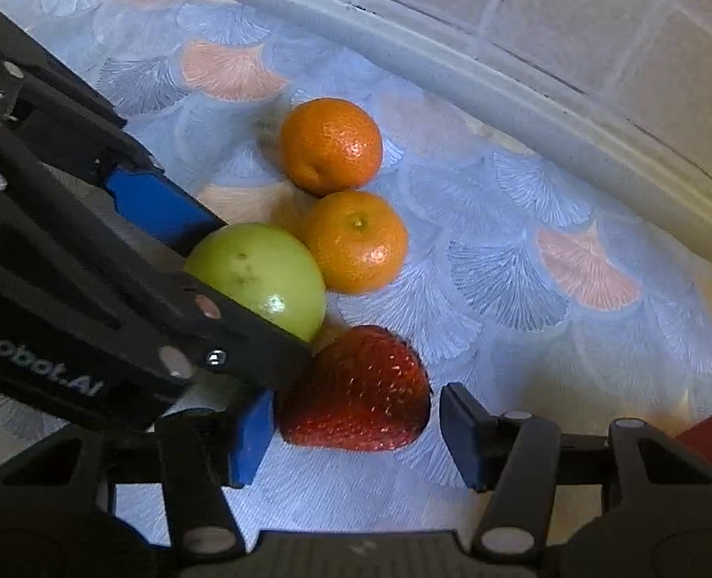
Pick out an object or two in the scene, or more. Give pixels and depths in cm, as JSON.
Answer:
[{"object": "strawberry", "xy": [356, 389], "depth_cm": 12.1}]

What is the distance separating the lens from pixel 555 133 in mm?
244

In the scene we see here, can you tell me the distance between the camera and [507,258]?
0.208m

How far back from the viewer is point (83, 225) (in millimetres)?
84

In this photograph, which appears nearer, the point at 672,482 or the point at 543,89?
the point at 672,482

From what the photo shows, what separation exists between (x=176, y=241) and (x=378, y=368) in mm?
86

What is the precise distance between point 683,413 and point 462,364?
0.107 m

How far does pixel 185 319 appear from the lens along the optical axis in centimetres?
9.8

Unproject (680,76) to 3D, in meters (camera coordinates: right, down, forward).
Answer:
(0.160, -0.103, 0.198)

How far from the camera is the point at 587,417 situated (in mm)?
178

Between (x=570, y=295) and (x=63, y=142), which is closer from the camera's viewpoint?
(x=63, y=142)

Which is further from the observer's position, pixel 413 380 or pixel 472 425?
pixel 413 380

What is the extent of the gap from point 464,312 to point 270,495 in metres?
0.098

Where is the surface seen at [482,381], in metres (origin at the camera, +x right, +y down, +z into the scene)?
(0.046, 0.034, 0.179)

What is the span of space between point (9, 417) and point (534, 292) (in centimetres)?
20.2

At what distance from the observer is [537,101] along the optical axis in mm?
245

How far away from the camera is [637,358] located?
195 mm

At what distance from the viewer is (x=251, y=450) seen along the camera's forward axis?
0.108m
